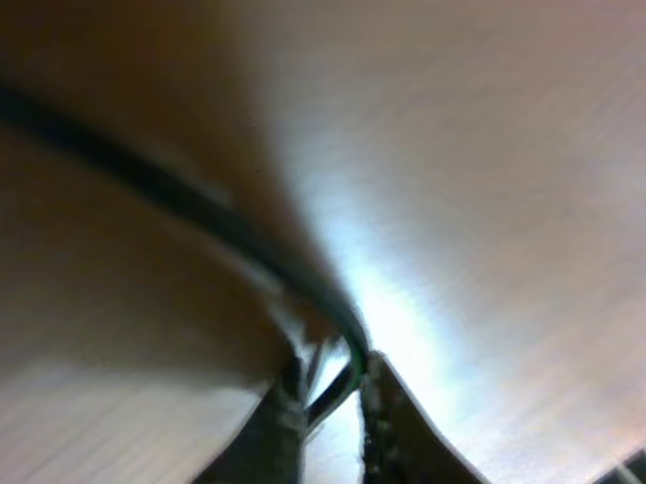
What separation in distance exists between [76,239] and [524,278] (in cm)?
10.3

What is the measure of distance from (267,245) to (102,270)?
0.084 feet

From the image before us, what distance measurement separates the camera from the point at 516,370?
14.5 cm

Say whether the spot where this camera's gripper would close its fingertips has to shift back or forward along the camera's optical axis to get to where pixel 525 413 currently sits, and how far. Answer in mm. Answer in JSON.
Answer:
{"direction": "forward", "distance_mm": 77}

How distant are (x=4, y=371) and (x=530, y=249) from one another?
4.32 inches

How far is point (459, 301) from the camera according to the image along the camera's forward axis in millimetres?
108

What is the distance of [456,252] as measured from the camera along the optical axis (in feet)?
0.315

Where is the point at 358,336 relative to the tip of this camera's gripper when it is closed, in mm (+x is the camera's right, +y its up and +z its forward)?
(8, 13, 4)

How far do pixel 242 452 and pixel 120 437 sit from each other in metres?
0.041

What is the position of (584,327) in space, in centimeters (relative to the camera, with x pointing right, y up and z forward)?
(8.9, -2.9, 14.8)

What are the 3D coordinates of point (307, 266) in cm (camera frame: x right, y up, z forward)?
(-0.3, -0.5, 8.1)

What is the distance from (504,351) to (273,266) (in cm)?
9.0

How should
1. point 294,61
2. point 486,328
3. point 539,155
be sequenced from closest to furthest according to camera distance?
point 294,61 < point 539,155 < point 486,328

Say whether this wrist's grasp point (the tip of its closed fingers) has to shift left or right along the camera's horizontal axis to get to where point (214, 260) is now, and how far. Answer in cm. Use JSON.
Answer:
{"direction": "left", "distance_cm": 1.8}

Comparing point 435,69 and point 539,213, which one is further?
point 539,213

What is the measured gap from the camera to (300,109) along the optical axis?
6.2cm

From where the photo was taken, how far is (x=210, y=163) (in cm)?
6.2

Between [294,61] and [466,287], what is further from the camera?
[466,287]

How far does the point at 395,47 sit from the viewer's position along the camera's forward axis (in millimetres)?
62

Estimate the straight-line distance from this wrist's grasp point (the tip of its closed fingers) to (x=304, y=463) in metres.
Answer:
0.040

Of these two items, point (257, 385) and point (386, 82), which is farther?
point (257, 385)

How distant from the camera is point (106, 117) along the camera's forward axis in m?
0.054

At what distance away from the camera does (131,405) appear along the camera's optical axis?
83 mm

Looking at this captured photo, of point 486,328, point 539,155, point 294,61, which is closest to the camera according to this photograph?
point 294,61

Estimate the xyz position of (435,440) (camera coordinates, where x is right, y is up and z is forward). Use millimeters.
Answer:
(16, -28, 61)

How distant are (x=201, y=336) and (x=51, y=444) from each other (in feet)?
0.112

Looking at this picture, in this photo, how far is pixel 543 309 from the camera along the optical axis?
12.8 cm
